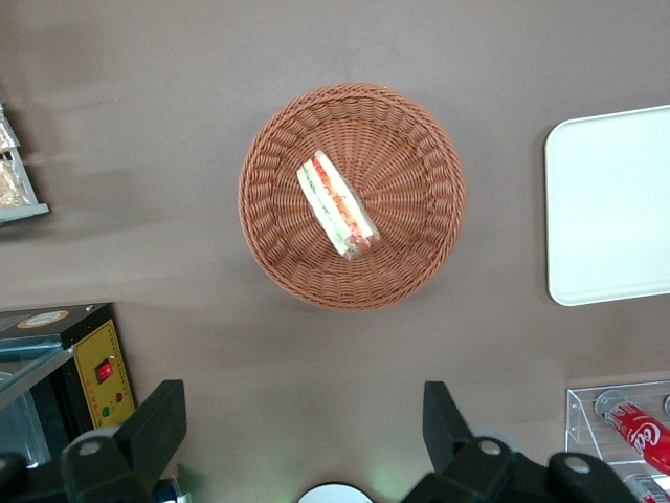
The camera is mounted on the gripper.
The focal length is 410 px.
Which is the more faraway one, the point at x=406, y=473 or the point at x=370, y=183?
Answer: the point at x=406, y=473
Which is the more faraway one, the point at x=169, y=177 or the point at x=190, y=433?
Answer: the point at x=190, y=433
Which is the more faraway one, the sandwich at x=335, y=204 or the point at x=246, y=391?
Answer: the point at x=246, y=391
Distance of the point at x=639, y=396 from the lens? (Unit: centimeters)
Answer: 63.5 cm
